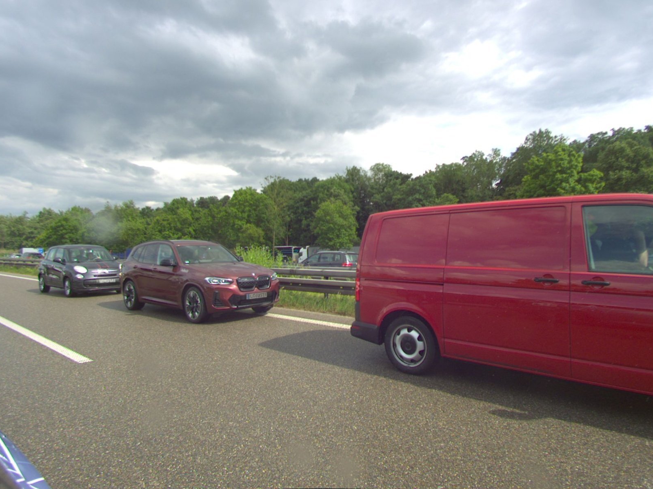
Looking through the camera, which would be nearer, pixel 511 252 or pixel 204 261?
pixel 511 252

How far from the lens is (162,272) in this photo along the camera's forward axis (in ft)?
29.0

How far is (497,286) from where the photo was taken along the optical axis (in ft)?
13.0

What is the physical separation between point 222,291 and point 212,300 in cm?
25

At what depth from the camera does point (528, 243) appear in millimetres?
3846

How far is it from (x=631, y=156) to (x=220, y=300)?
51580 mm

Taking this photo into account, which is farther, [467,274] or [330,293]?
[330,293]

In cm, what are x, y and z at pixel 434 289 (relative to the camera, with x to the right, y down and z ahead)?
(116, 47, 439)

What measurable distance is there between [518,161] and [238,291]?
79295 millimetres

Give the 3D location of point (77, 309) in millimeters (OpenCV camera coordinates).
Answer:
(-6311, 1598, 10303)

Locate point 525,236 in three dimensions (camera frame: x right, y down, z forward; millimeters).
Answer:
(1887, -70, 3863)

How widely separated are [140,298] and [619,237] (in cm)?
908

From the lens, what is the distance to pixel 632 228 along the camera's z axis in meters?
4.07

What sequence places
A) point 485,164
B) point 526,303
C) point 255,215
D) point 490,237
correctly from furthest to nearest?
point 485,164 > point 255,215 > point 490,237 > point 526,303

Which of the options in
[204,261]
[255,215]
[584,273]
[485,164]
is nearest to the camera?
[584,273]

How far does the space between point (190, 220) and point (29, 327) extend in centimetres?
6915

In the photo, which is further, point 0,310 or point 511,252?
point 0,310

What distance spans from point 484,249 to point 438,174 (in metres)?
74.9

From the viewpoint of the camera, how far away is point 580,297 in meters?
3.50

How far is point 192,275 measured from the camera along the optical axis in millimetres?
7976

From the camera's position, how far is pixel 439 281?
435 cm

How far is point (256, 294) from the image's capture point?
8.27 meters

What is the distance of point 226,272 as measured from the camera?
7952mm
